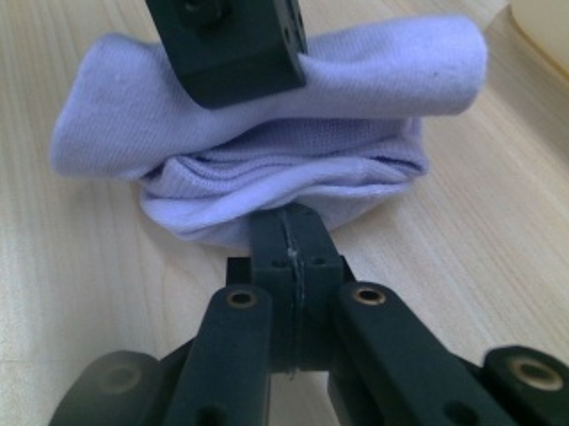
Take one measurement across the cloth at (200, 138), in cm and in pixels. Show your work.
Real size ≈ 8.8 cm
Edges: (51, 147), (421, 126)
Size in pixels = √((421 - 51)² + (147 - 126)²) = 371 px
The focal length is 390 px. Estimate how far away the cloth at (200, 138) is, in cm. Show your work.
Distance = focal length × real size / size in pixels = 390 × 8.8 / 371 = 9.3 cm
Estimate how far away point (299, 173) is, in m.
0.087
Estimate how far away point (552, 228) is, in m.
0.115
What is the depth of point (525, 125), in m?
0.132
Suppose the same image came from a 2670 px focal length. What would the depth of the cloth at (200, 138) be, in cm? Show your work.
Distance = focal length × real size / size in pixels = 2670 × 8.8 / 371 = 63.3 cm
